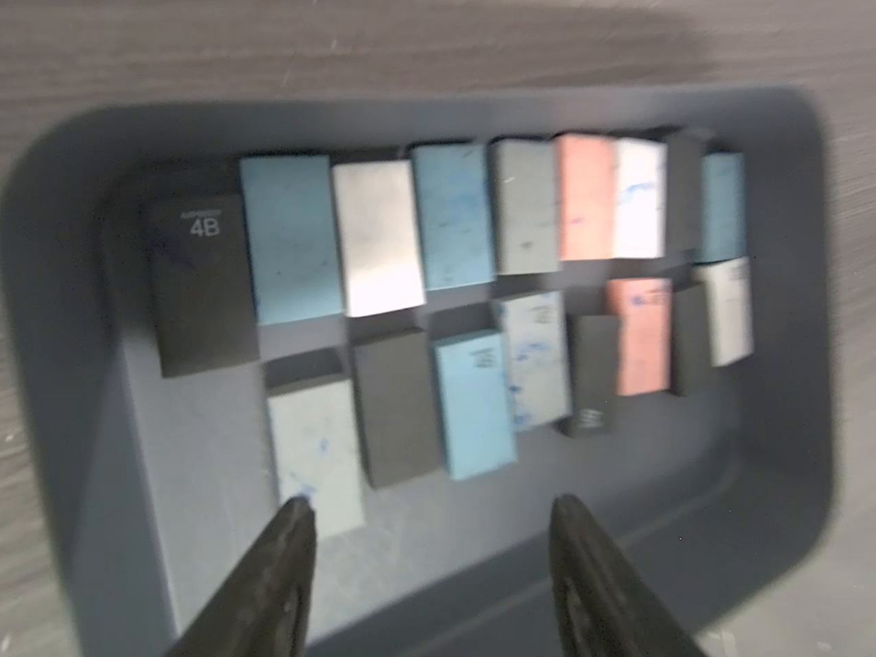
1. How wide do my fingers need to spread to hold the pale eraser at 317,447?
A gripper closing on the pale eraser at 317,447 needs an opening of about 1.0 inches.
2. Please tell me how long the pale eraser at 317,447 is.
At its longest, the pale eraser at 317,447 measures roughly 1.8 inches.
